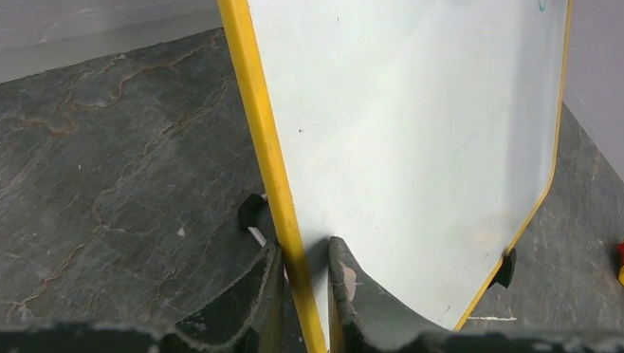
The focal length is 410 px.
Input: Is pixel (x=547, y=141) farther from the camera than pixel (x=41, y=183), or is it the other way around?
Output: Pixel (x=547, y=141)
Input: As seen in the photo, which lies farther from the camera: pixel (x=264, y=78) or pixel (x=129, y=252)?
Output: Pixel (x=129, y=252)
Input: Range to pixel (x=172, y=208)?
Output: 244 millimeters
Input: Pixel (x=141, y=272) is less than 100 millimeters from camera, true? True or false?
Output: False
